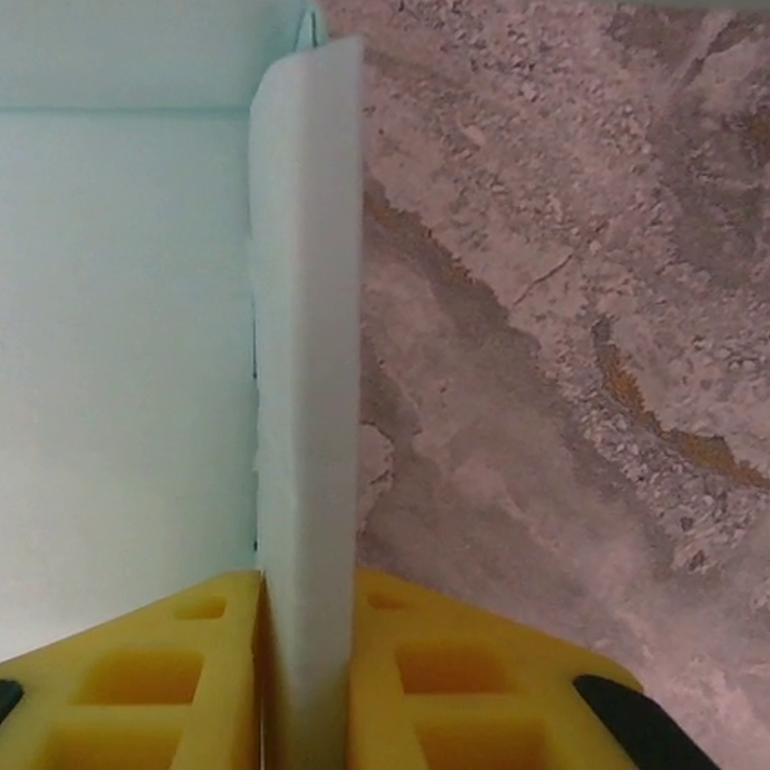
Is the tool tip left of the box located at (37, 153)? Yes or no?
no
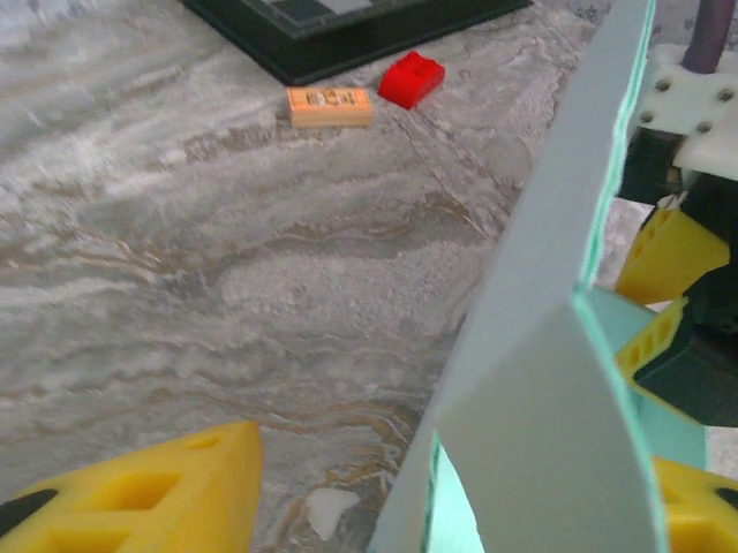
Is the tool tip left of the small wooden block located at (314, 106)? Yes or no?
no
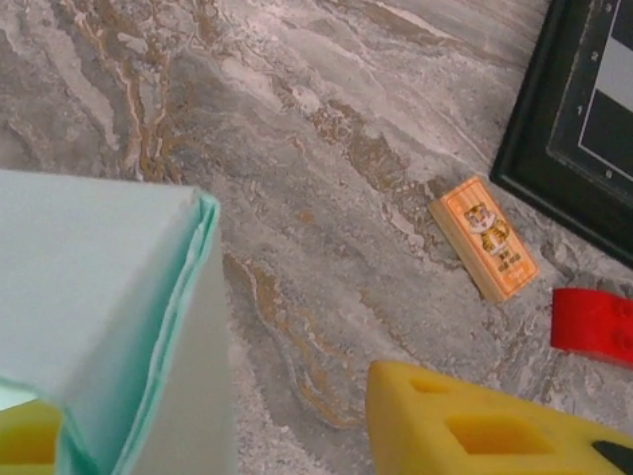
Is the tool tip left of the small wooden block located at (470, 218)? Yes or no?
yes
